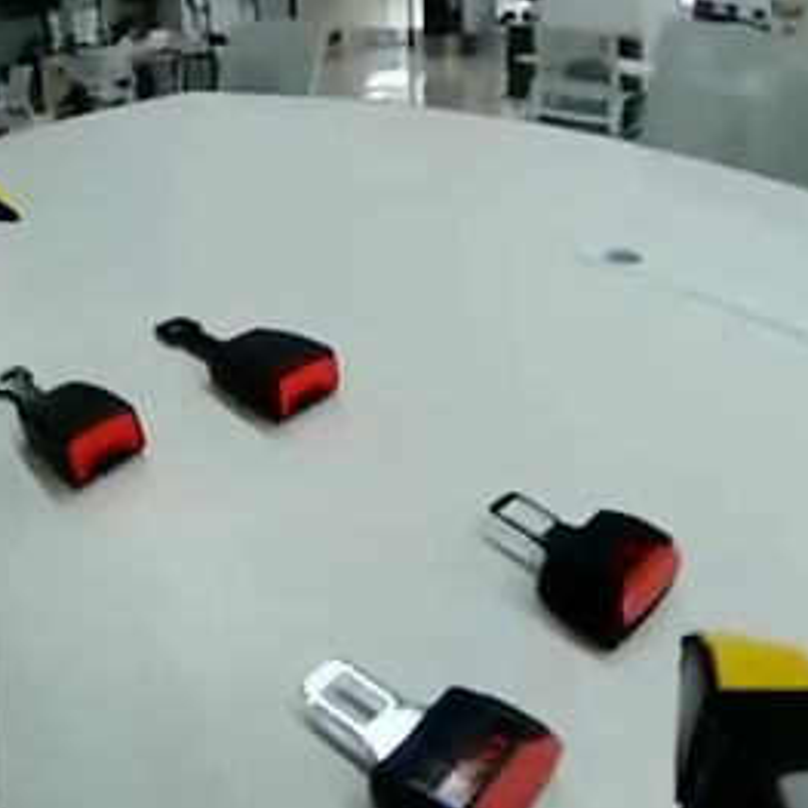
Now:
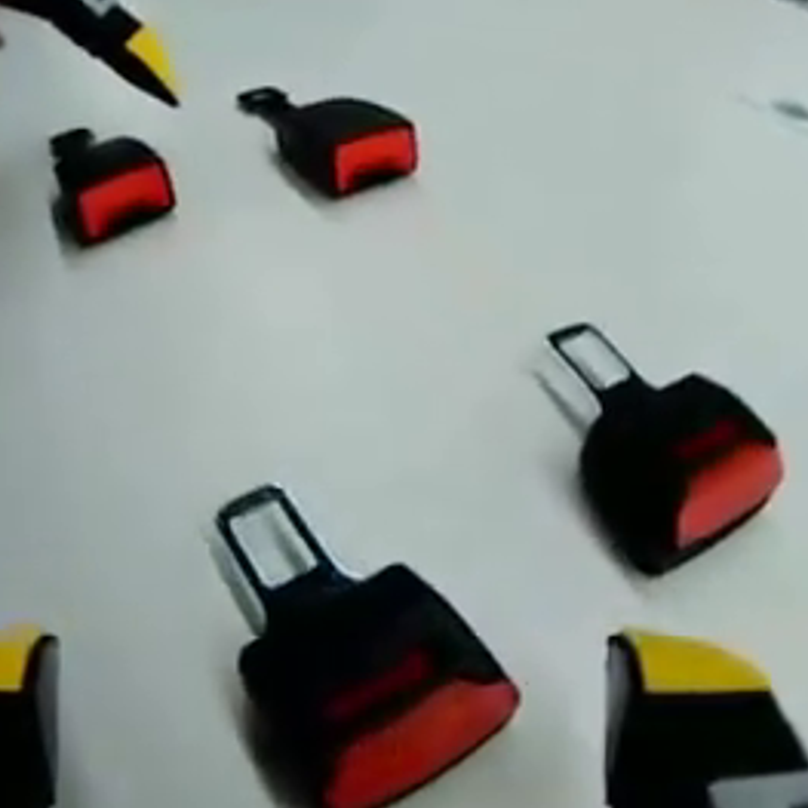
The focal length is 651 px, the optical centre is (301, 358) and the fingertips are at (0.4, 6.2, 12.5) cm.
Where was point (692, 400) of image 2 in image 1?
[605, 529]
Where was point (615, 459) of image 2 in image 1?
[563, 579]
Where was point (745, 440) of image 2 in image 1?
[650, 546]
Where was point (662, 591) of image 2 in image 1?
[619, 659]
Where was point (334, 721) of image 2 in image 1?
[451, 797]
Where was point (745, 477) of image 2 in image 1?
[656, 570]
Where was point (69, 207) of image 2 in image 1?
[54, 454]
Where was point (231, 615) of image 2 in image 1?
[336, 758]
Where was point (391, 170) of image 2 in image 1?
[320, 391]
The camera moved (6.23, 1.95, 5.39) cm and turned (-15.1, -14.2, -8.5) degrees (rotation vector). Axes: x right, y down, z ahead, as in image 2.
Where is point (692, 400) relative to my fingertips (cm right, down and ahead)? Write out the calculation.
Match in image 1: (605, 529)
Lens distortion: too large to triangulate
Depth by eye ≈ 15.7 cm
Right of the camera ≈ 10.8 cm
Down from the camera ≈ 1.2 cm
Offset = (right, down, depth) − fingertips = (10.8, 1.2, 15.7) − (0.4, 6.2, 12.5) = (10.4, -5.0, 3.2) cm
Between the fingers? no
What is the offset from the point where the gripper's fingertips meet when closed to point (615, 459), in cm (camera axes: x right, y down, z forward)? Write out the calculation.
Match in image 1: (563, 579)
Lens distortion: large, but it has little effect on this depth
Without the rotation = (563, 579) rotated by (15.1, 14.2, 8.5) degrees = (723, 467)
Disparity in x = 723 − 615 = 108 px
Pixels from centre = 723 − 301 = 422 px
Depth = (focal length × move right − pixels from centre × move ahead) ÷ disparity = (651 × 6.23 − 422 × 5.39) ÷ 108 = (4055.73 − 2274.58) ÷ 108 = 1781.15 ÷ 108 = 16.5 cm
Right of the camera ≈ 8.7 cm
Down from the camera ≈ 2.8 cm
Offset = (right, down, depth) − fingertips = (8.7, 2.8, 16.5) − (0.4, 6.2, 12.5) = (8.3, -3.4, 4.0) cm
Between the fingers? no
